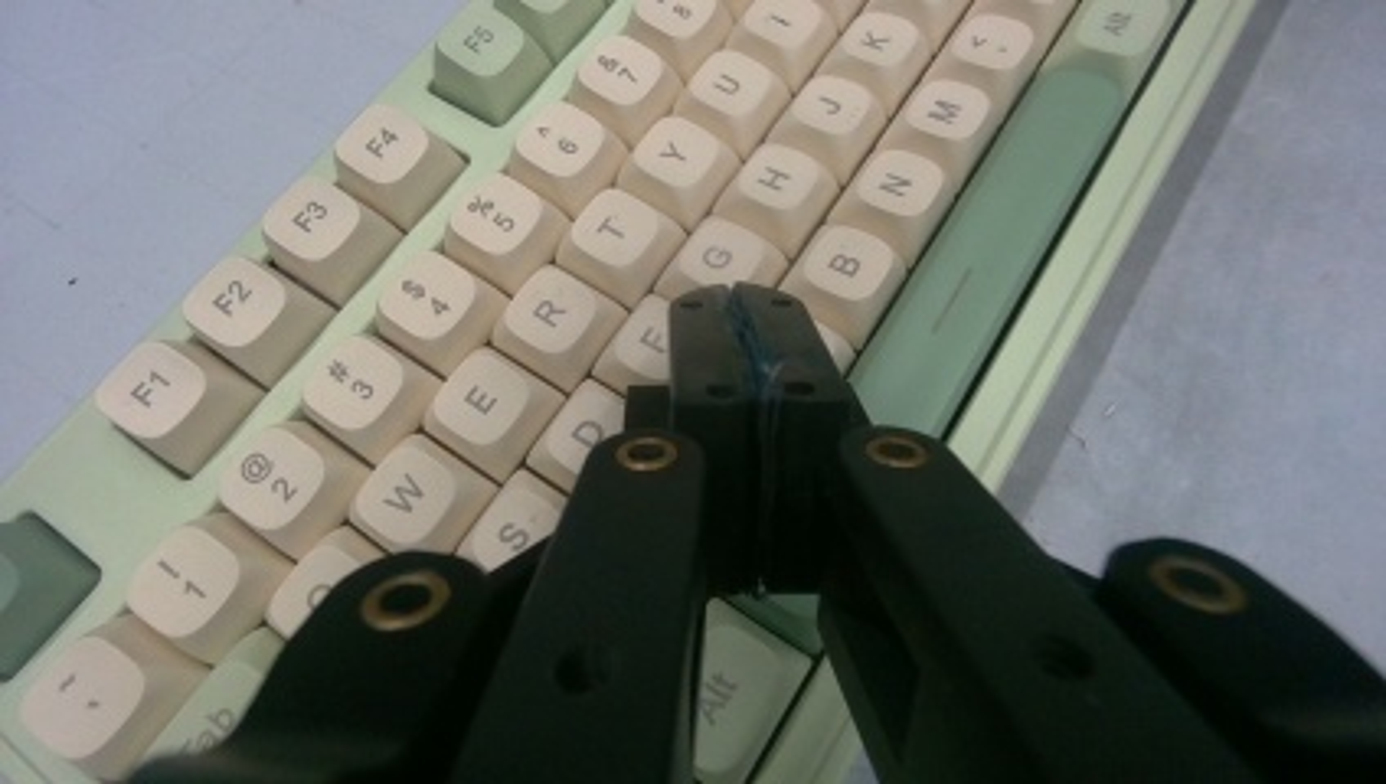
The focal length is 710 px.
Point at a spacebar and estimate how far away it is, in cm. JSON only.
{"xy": [920, 360], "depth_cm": 11.3}
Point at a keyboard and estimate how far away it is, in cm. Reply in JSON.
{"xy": [894, 155], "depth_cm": 12.7}
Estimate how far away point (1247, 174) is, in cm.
15.1
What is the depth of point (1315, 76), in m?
0.159
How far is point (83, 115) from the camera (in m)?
0.197
